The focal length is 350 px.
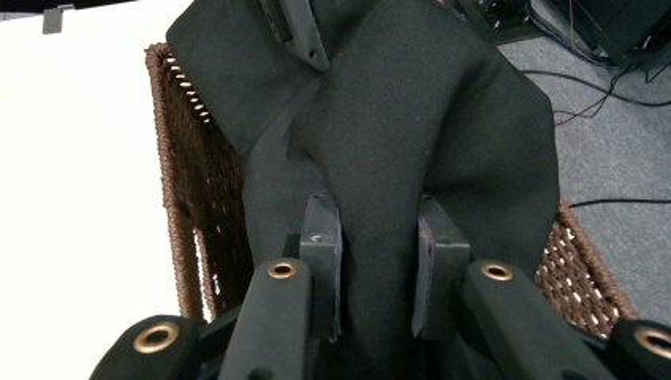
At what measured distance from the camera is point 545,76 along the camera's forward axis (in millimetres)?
1325

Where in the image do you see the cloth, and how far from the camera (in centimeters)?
(420,103), 8.1 centimeters

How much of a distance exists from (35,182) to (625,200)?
146.9 centimetres

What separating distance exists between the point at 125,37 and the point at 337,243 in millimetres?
509

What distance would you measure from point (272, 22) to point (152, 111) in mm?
321

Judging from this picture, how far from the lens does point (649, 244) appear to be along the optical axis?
1.046 meters

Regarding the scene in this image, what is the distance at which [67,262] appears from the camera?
328mm

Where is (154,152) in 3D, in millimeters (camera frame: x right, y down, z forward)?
(-200, -41, 380)

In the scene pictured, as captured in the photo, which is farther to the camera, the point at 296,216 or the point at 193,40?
the point at 193,40

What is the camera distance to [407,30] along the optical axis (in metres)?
0.082

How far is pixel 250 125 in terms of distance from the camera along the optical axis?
0.527ft

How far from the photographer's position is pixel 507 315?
56 millimetres

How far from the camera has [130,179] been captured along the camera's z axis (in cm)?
36.7

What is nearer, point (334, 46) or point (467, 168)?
point (467, 168)

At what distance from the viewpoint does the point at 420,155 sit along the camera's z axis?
0.080 metres

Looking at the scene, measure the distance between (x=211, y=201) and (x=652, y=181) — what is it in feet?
4.715

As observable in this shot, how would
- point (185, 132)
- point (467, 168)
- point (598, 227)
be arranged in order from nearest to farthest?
point (467, 168)
point (185, 132)
point (598, 227)

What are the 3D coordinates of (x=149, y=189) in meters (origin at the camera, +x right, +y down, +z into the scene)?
(-0.196, -0.001, 0.363)
